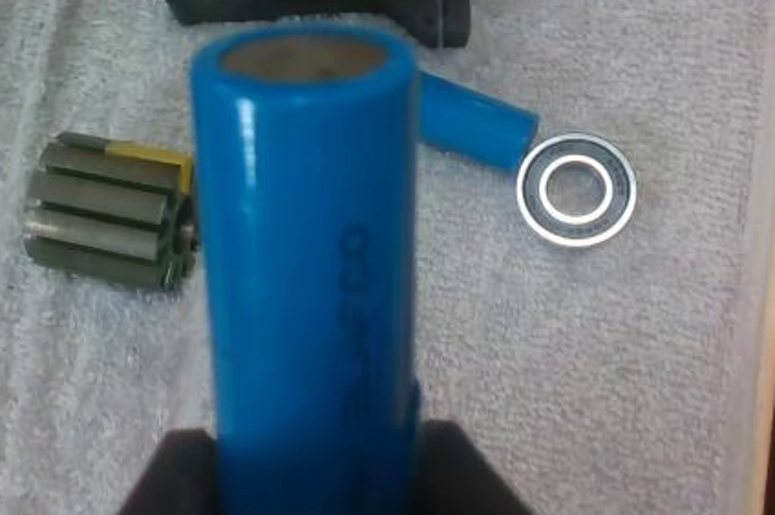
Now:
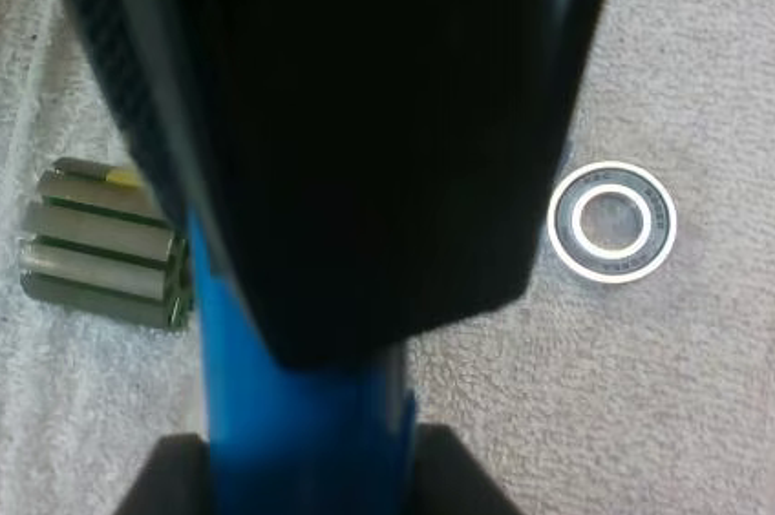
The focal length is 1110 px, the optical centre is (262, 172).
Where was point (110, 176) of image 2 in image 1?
[109, 148]
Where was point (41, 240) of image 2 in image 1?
[43, 205]
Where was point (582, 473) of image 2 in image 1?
[549, 426]
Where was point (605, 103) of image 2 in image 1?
[572, 81]
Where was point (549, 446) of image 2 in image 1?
[518, 401]
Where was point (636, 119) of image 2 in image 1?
[601, 96]
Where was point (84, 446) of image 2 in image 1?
[84, 406]
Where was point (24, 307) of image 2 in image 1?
[29, 276]
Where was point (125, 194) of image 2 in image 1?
[123, 164]
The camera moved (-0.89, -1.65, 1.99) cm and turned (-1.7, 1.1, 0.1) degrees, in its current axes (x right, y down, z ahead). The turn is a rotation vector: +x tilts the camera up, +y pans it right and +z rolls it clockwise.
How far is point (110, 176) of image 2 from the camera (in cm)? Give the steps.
Same point in image 1: (109, 148)
Lens distortion: small
Corrected for the turn = (109, 148) rotated by (1.7, -1.1, -0.1) degrees = (87, 115)
Parallax in y = 115 - 176 = -61 px
Pixels from centre = 115 - 172 = -57 px
Depth = (focal length · move down - pixels from centre · move ahead) / parallax = (1110 · (-1.65) - (-57) · 1.99) / (-61) = (-1831.5 - (-113.43)) / (-61) = -1718.07 / (-61) = 28.2 cm
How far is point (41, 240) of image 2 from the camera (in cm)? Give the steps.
Same point in image 1: (43, 205)
Lens distortion: small
Corrected for the turn = (43, 205) rotated by (1.7, -1.1, -0.1) degrees = (21, 173)
Parallax in y = 173 - 240 = -67 px
Pixels from centre = 173 - 172 = 1 px
Depth = (focal length · move down - pixels from centre · move ahead) / parallax = (1110 · (-1.65) - 1 · 1.99) / (-67) = (-1831.5 - 1.99) / (-67) = -1833.49 / (-67) = 27.4 cm
